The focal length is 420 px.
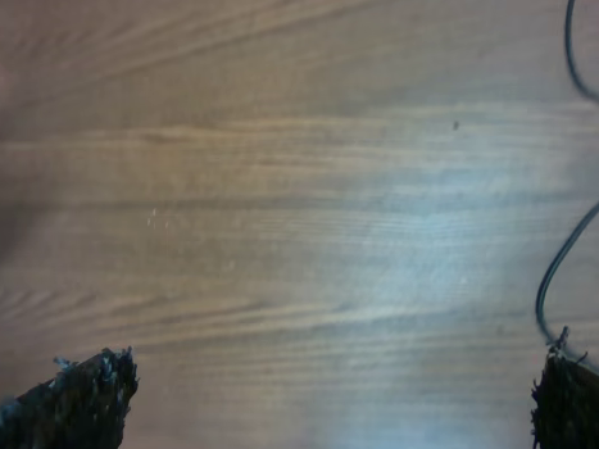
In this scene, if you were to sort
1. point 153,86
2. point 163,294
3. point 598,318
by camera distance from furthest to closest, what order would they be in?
point 153,86 → point 163,294 → point 598,318

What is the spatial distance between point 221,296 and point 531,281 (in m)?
0.26

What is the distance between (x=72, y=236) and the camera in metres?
0.44

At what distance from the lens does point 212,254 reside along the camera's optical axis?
1.260 feet

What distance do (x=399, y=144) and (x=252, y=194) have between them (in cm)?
13.7

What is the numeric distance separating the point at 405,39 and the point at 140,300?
0.34 meters

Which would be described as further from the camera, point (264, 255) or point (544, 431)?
point (264, 255)

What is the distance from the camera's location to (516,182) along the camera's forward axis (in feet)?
0.99

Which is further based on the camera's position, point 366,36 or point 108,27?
point 108,27

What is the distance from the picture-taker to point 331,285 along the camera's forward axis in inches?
13.49

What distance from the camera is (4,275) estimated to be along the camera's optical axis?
465mm

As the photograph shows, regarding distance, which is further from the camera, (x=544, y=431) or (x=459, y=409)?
(x=459, y=409)

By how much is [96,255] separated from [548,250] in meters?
0.41

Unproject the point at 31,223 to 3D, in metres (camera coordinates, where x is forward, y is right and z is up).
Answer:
(0.462, -0.279, 0.001)

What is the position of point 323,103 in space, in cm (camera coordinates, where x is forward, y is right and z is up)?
(36.6, 2.2, 10.7)

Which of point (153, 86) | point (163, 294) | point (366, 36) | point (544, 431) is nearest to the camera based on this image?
point (544, 431)

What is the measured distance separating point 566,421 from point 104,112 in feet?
1.56

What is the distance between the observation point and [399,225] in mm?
330

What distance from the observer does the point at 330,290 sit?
0.34 m

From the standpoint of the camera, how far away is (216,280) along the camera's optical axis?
1.246 feet

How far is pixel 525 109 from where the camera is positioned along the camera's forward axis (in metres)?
0.31

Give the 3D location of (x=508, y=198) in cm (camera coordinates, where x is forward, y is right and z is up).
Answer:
(30.3, 16.0, 2.0)
